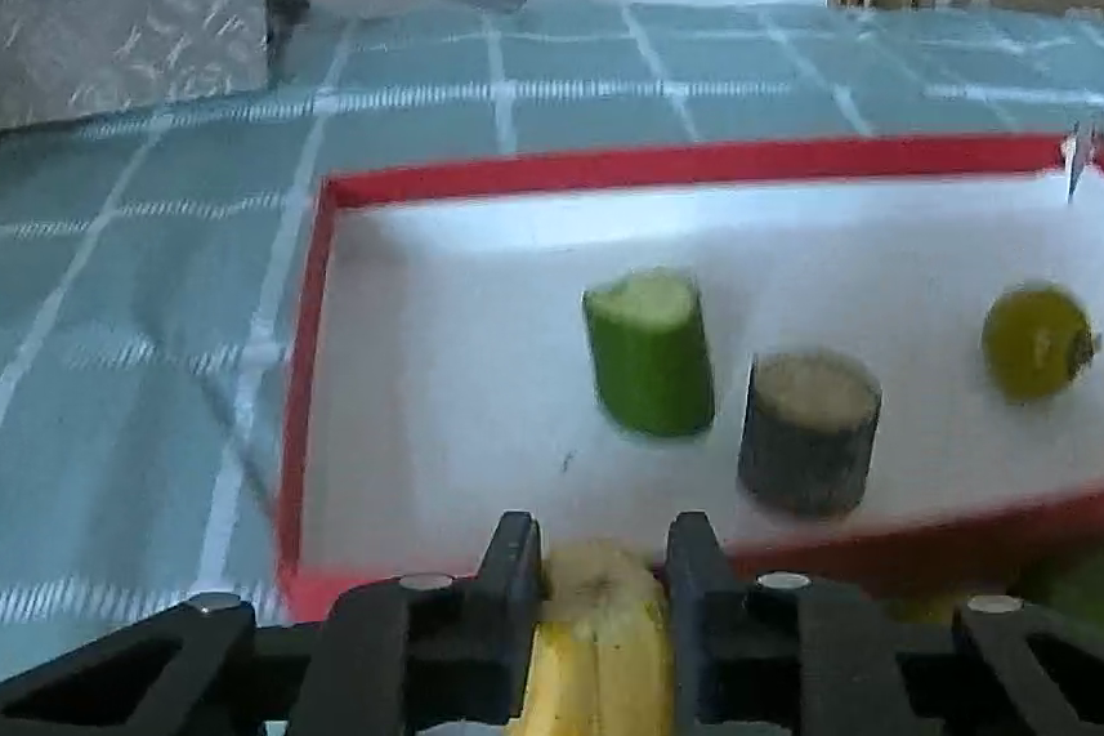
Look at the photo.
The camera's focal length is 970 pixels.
A speaker who always confuses left and right asks for 'the right one' of the green cucumber chunk at <652, 352> and the green round fruit at <1038, 343> in this picture. Which do they actually want, the green cucumber chunk at <652, 352> or the green round fruit at <1038, 343>?
[A] the green round fruit
[B] the green cucumber chunk

[B] the green cucumber chunk

Would the horizontal pixel coordinate of the centre be larger than that of the red tray at <974, 543>?
[A] no
[B] yes

[A] no

To bring the green round fruit at <1038, 343> into the middle of the view after focusing on the green cucumber chunk at <652, 352>, should I tell the operator to pan left or right?
[A] left
[B] right

[B] right

